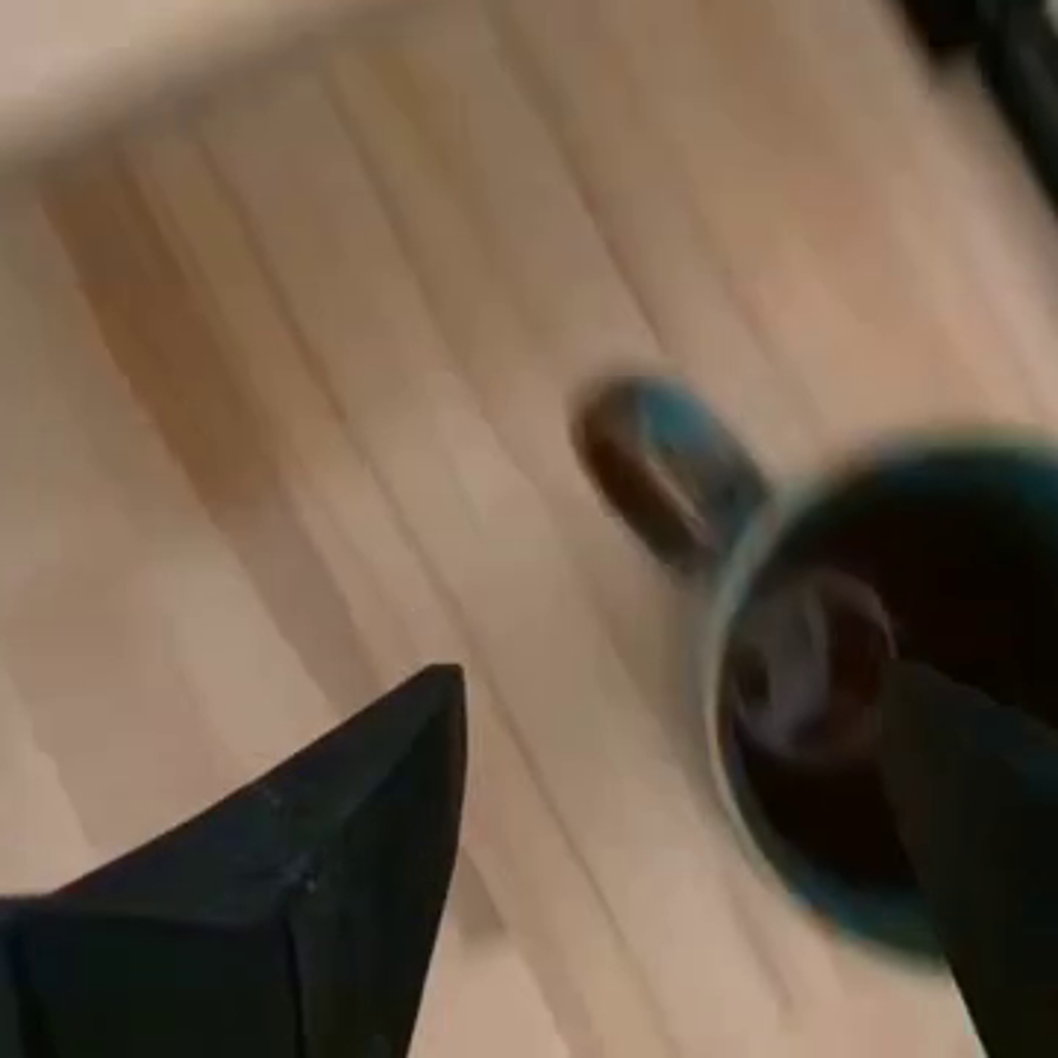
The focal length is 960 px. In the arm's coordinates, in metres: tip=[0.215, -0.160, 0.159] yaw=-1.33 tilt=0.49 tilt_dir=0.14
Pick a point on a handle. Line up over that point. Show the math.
Handle: pixel (668, 465)
Spot straight below the gripper: (599, 668)
Offset right in the picture ≈ 0.021 m
Offset up in the picture ≈ 0.059 m
Picture right, in the arm's axes = (cos(yaw), sin(yaw)) = (cos(-1.33), sin(-1.33)) = (0.238, -0.971)
Picture up, in the arm's axes = (-sin(yaw), cos(yaw)) = (0.971, 0.238)
Move = offset right × picture right + offset up × picture up = 0.021 × (0.238, -0.971) + 0.059 × (0.971, 0.238) = (0.062, -0.006) m
Target = tip + move = (0.215, -0.160) + (0.062, -0.006) = (0.277, -0.166) m
Length of the move = √(0.062² + (-0.006)²) = 0.062 m
Already lined up (within 0.02 m)? 0.062 ≥ 0.02, so no
